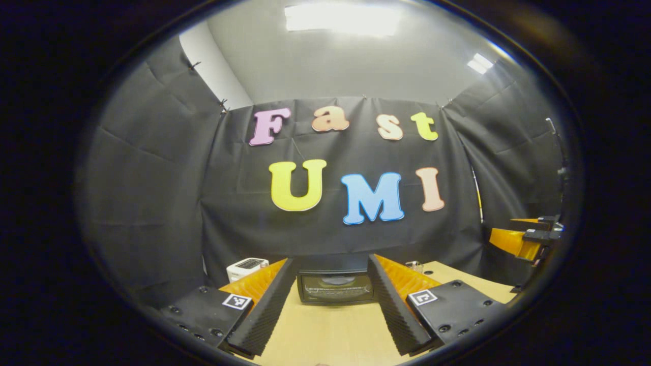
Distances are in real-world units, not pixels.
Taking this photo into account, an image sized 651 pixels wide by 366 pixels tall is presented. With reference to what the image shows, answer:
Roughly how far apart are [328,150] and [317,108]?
0.492 m

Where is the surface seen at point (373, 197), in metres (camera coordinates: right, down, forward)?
(0.275, 0.080, 0.902)

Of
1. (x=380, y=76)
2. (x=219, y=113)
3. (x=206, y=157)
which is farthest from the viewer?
(x=380, y=76)

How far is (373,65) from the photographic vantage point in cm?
178.3

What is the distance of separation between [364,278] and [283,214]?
594 millimetres

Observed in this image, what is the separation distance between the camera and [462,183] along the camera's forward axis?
30.04 inches

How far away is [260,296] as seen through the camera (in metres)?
0.075

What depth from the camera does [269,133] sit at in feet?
3.650

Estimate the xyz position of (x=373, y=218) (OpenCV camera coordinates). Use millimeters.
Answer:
(264, 206, 861)

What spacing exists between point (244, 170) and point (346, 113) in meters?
0.885

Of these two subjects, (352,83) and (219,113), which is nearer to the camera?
(219,113)

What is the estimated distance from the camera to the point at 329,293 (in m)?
0.492

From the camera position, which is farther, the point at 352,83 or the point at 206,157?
the point at 352,83

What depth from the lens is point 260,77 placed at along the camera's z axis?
2.173m

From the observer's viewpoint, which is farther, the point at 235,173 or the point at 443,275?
the point at 235,173

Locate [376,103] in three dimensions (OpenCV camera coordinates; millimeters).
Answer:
(427, -784, 1168)

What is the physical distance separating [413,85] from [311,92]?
184.1 cm

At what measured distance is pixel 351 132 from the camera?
1.067 metres

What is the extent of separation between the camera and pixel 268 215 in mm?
898

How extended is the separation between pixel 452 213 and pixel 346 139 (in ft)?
2.921

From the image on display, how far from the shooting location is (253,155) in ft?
3.433

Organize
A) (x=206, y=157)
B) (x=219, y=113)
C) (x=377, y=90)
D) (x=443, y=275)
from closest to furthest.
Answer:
1. (x=443, y=275)
2. (x=206, y=157)
3. (x=219, y=113)
4. (x=377, y=90)

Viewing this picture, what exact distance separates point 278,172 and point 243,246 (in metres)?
0.580
